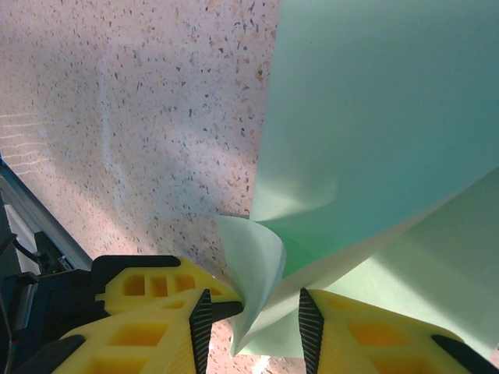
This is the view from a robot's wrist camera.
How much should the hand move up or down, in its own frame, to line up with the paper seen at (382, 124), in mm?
Just 49 mm up.
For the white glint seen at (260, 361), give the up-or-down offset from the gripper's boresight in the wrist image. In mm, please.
86 mm down in the tool frame.
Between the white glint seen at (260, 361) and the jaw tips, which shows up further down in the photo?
In the photo, the white glint seen at (260, 361) appears further down.
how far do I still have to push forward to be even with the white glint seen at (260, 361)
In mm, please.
About 40 mm.
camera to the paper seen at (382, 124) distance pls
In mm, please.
Looks like 93 mm.
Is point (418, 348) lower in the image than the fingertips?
Yes.
